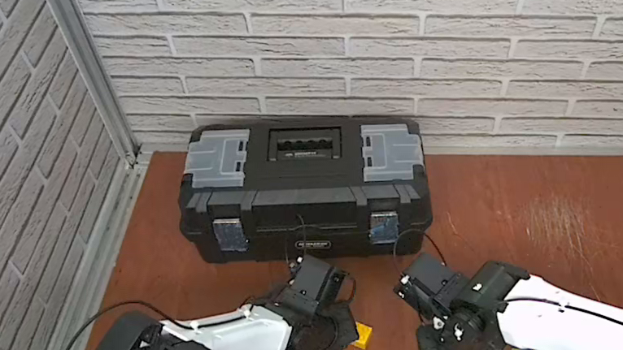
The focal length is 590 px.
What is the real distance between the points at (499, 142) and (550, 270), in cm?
32.6
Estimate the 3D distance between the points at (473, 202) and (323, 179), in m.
0.34
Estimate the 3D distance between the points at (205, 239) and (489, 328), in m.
0.54
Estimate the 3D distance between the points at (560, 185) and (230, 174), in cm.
64.5
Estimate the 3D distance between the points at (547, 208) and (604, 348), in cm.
64.6
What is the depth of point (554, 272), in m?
1.05
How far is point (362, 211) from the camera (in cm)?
93.7
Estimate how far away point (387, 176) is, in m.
0.95
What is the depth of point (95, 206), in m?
1.15
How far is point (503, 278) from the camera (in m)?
0.62
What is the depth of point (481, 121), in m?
1.22
